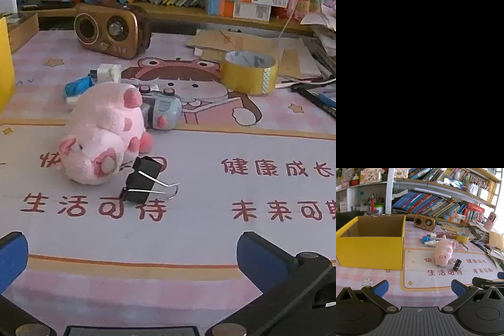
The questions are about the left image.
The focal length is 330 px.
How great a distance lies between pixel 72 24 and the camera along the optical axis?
0.718 metres

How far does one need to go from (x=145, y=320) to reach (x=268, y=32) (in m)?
0.661

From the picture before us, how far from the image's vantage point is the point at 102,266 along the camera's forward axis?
0.254m

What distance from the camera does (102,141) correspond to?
29.2 centimetres

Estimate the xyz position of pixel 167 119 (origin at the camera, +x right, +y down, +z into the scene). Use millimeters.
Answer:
(0, -55, 375)

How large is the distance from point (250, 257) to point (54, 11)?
72.3cm

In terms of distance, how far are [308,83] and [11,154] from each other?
0.464 metres

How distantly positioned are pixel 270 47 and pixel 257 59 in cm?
14.3

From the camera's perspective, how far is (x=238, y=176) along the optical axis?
347 mm

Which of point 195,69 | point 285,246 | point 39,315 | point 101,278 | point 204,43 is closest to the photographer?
point 39,315

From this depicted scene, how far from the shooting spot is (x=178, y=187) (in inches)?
12.95

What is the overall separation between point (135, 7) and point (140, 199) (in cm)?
35.4

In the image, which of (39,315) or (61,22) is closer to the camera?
(39,315)

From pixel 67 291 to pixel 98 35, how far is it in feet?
1.471

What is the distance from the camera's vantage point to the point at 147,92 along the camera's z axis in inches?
15.13

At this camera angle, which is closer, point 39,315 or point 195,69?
point 39,315

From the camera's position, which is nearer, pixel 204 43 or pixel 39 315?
pixel 39 315

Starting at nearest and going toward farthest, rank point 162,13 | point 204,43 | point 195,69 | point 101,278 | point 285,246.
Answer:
point 101,278, point 285,246, point 195,69, point 204,43, point 162,13

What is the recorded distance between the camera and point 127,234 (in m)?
0.280

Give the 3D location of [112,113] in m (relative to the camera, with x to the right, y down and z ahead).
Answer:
(-0.050, -0.050, 0.301)

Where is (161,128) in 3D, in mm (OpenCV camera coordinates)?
(-7, -45, 384)

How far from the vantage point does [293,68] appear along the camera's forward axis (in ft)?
1.865

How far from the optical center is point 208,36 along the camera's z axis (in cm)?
64.8
